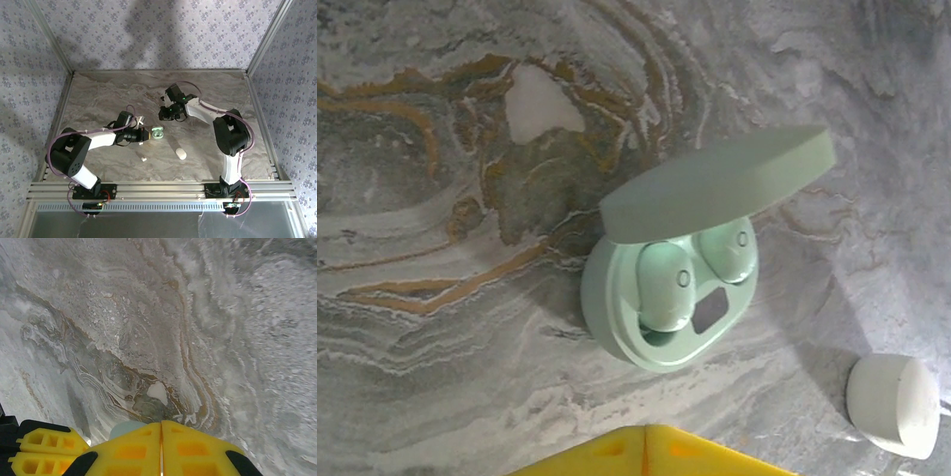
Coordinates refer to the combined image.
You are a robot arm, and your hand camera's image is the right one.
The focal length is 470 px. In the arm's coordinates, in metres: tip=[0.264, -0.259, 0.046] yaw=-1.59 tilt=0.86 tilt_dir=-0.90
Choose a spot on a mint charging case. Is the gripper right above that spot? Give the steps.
Mint charging case: pixel (614, 317)
Where the gripper would land: (559, 420)
Gap right in the image ≈ 0.004 m
Gap up in the image ≈ 0.026 m
Image right, in the arm's axes = (cos(yaw), sin(yaw)) = (cos(-1.59), sin(-1.59)) = (-0.019, -1.000)
Image up, in the arm's axes = (-sin(yaw), cos(yaw)) = (1.000, -0.019)
Move = gap right × image right + gap up × image up = 0.004 × (-0.019, -1.000) + 0.026 × (1.000, -0.019) = (0.026, -0.004) m
Target = tip + move = (0.264, -0.259) + (0.026, -0.004) = (0.290, -0.263) m
Length of the move = √(0.026² + (-0.004)²) = 0.026 m
Lined up (within 0.02 m)? 0.026 ≥ 0.02, so no
